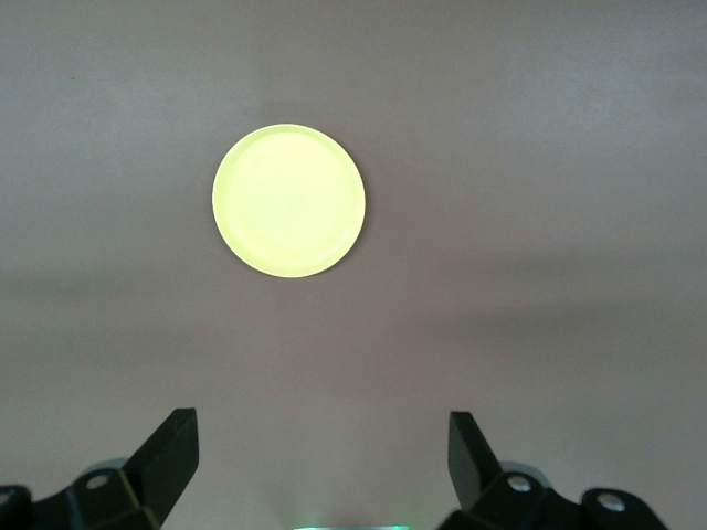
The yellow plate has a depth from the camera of 52.9 centimetres.
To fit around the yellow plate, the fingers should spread 18.6 centimetres.
